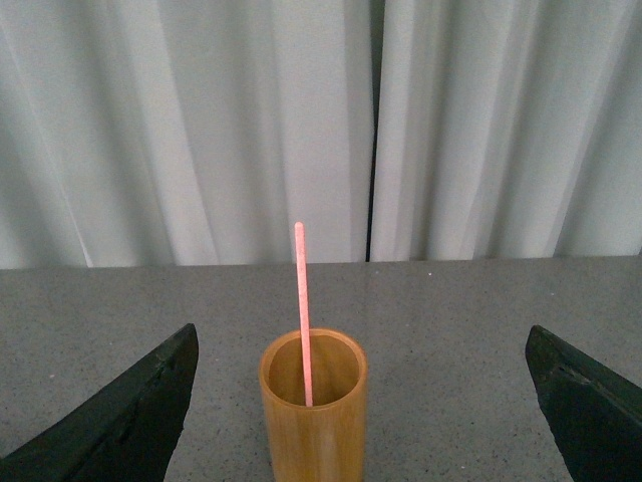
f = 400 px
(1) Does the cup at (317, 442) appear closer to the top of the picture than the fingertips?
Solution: no
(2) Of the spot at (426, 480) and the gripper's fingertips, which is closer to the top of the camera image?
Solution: the gripper's fingertips
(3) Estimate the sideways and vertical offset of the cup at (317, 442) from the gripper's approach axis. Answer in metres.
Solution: left by 0.011 metres / down by 0.185 metres
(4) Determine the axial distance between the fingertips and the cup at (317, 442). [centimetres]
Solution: 9.4 centimetres
